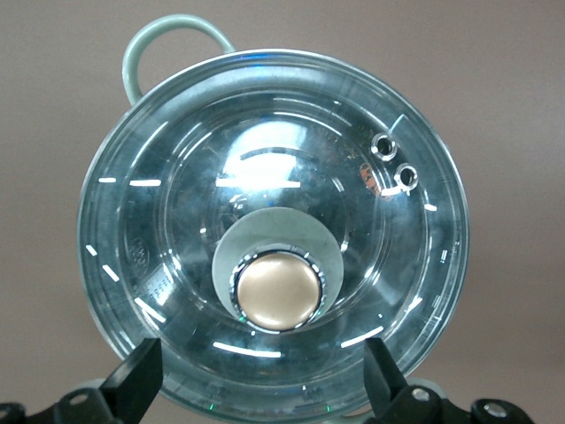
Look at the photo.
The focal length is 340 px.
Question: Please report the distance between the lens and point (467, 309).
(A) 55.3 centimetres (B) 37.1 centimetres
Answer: B

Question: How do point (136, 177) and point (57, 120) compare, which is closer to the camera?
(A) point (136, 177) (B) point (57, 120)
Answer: A

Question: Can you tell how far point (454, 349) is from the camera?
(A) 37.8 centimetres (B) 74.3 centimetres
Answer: A

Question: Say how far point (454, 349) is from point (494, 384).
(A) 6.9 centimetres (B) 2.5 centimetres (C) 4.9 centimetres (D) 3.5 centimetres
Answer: A

